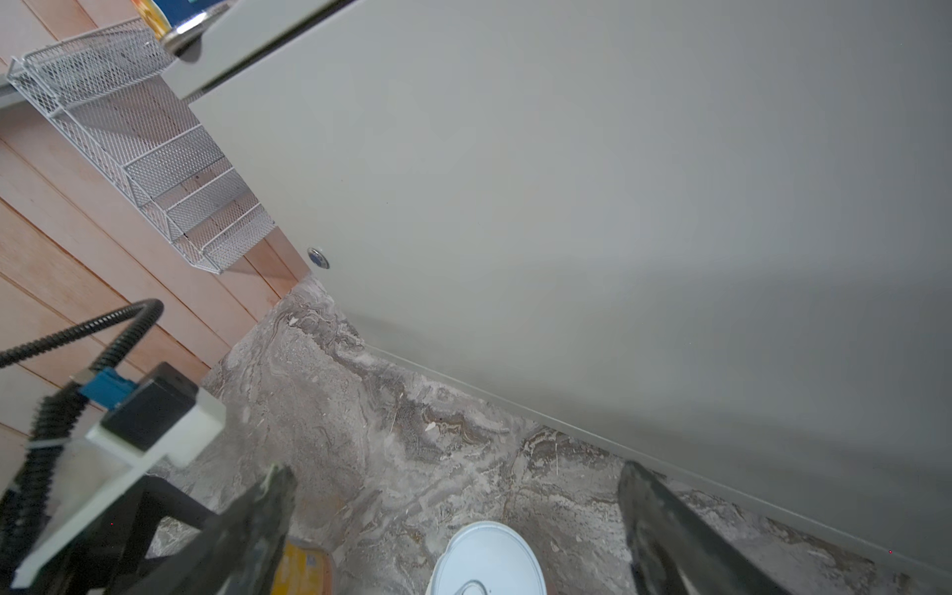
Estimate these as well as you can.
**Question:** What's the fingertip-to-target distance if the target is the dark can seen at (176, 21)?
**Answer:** Roughly 284 mm

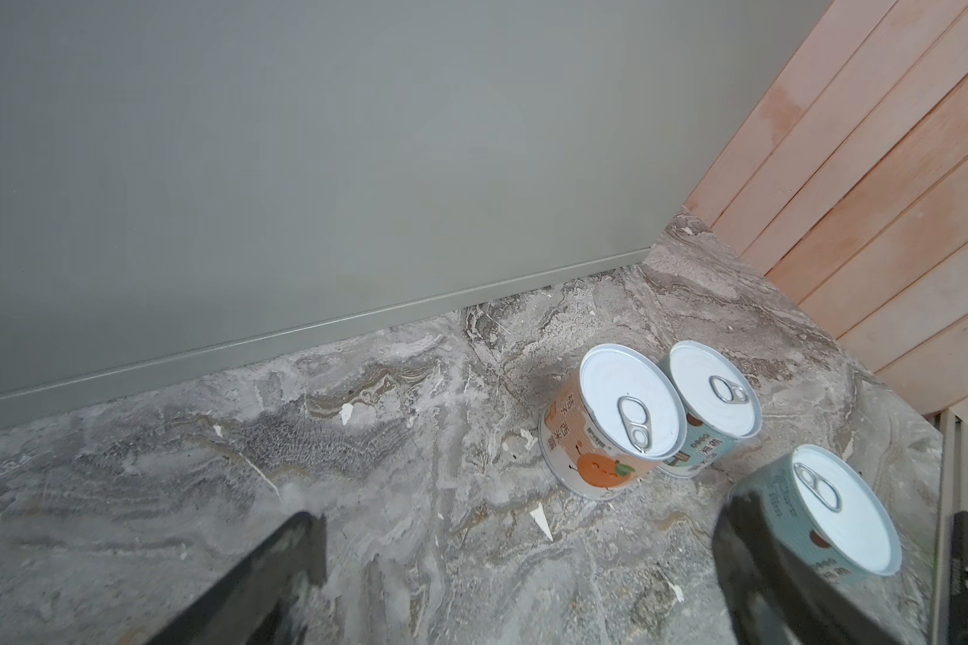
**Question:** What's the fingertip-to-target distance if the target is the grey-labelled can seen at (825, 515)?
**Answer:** Roughly 258 mm

